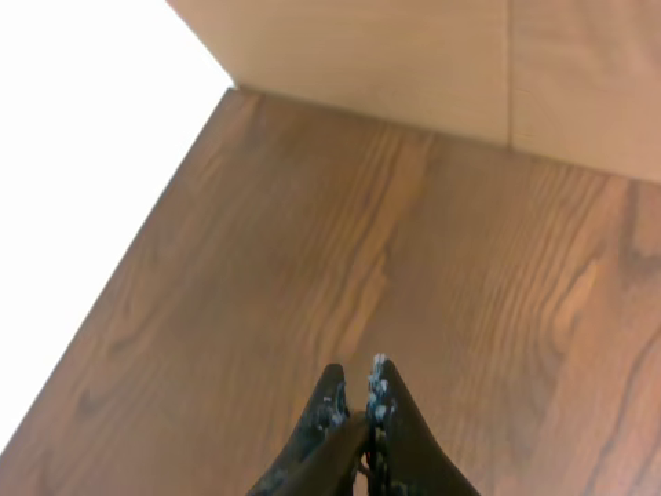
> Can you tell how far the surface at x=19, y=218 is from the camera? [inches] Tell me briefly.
Measured from the camera, the surface at x=19, y=218 is 19 inches away.
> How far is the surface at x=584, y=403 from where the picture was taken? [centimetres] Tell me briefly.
From the viewpoint of this photo, the surface at x=584, y=403 is 36 centimetres away.
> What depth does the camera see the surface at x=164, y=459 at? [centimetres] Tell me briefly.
From the lens, the surface at x=164, y=459 is about 48 centimetres away.
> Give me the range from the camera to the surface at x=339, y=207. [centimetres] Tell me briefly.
The surface at x=339, y=207 appears at a camera distance of 52 centimetres.
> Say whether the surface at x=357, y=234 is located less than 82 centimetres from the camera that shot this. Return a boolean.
true
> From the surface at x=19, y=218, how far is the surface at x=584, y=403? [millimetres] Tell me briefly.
The real-world distance between the surface at x=19, y=218 and the surface at x=584, y=403 is approximately 574 millimetres.
